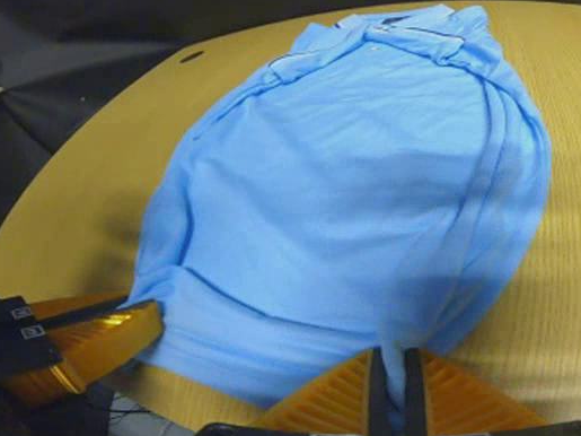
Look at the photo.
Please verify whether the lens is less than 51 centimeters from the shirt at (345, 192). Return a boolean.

true

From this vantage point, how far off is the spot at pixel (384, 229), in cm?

Roughly 19.8 centimeters from the viewpoint.

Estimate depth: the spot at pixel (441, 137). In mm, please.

Its depth is about 239 millimeters.

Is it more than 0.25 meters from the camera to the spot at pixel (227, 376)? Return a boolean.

false

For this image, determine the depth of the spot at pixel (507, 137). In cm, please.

Maybe 21.0 centimeters.

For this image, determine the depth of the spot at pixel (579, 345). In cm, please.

It's 11.2 centimeters away.

